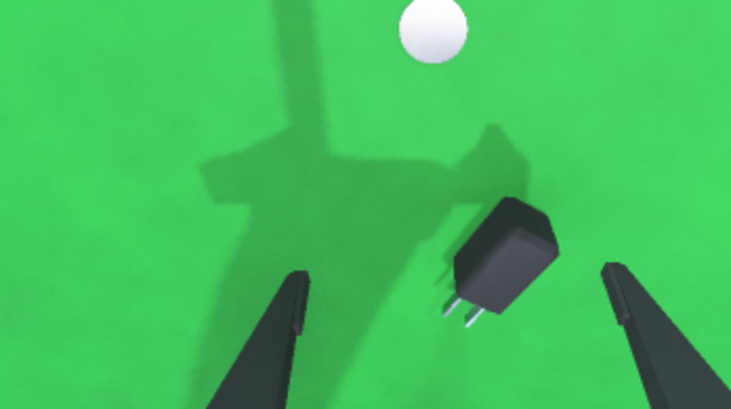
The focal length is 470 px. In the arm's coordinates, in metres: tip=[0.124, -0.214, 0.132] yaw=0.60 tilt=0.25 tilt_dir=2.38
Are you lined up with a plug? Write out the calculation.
Plug: at (503, 259)
Going straight down, the gripper lands at: (447, 116)
Error right in the picture ≈ 0.024 m
Error up in the picture ≈ -0.052 m
Picture right, in the arm's axes = (cos(yaw), sin(yaw)) = (cos(0.60), sin(0.60)) = (0.825, 0.565)
Picture up, in the arm's axes = (-sin(yaw), cos(yaw)) = (-0.565, 0.825)
Move = error right × picture right + error up × picture up = 0.024 × (0.825, 0.565) + (-0.052) × (-0.565, 0.825) = (0.049, -0.029) m
New position = tip + move = (0.124, -0.214) + (0.049, -0.029) = (0.173, -0.243) m
Distance to move = √(0.049² + (-0.029)²) = 0.057 m
Lined up (within 0.02 m)? 0.057 ≥ 0.02, so no
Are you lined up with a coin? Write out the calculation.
Coin: at (433, 28)
Going straight down, the gripper lands at: (447, 116)
Error right in the picture ≈ -0.006 m
Error up in the picture ≈ 0.036 m
Picture right, in the arm's axes = (cos(yaw), sin(yaw)) = (cos(0.60), sin(0.60)) = (0.825, 0.565)
Picture up, in the arm's axes = (-sin(yaw), cos(yaw)) = (-0.565, 0.825)
Move = error right × picture right + error up × picture up = -0.006 × (0.825, 0.565) + 0.036 × (-0.565, 0.825) = (-0.025, 0.026) m
New position = tip + move = (0.124, -0.214) + (-0.025, 0.026) = (0.099, -0.188) m
Distance to move = √((-0.025)² + 0.026²) = 0.036 m
Lined up (within 0.02 m)? 0.036 ≥ 0.02, so no
